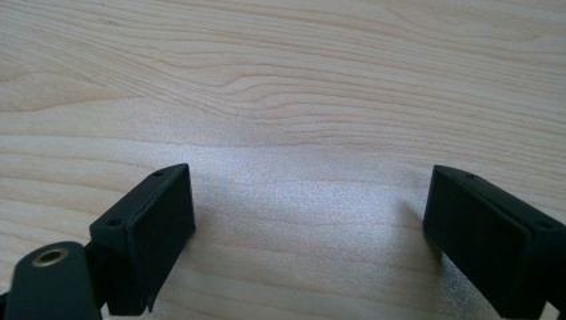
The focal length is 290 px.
1. What is the distance between the camera and point (535, 102)? A rough figure will do. Use a full sentence.
The camera depth at point (535, 102) is 13 cm.
2. Of point (119, 306) and point (343, 182), which sits deeper in the scene? Use a full sentence.
Between point (119, 306) and point (343, 182), the one lying at greater depth is point (343, 182).
3. How much distance separates the camera from point (224, 16)? A rough figure will do. Use a full sentence.
Looking through the camera, point (224, 16) is about 15 cm away.
